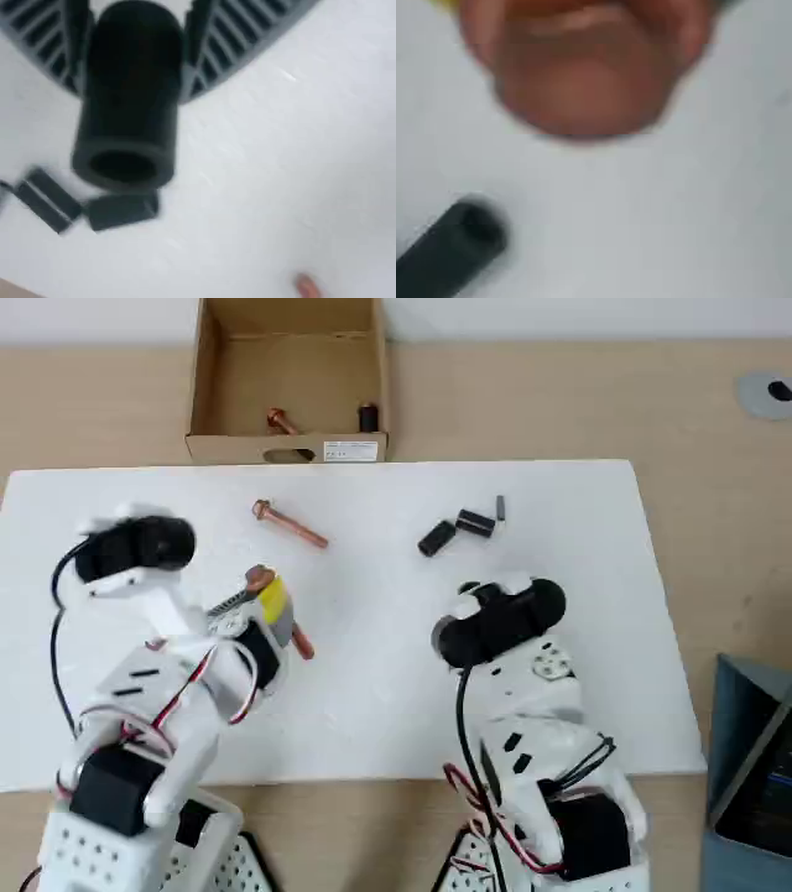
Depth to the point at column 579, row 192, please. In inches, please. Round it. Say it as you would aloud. Twelve inches
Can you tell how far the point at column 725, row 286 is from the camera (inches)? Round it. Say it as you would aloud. Twelve inches
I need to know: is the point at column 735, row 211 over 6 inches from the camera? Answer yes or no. Yes
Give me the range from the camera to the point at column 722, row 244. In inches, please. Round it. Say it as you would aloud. Twelve inches
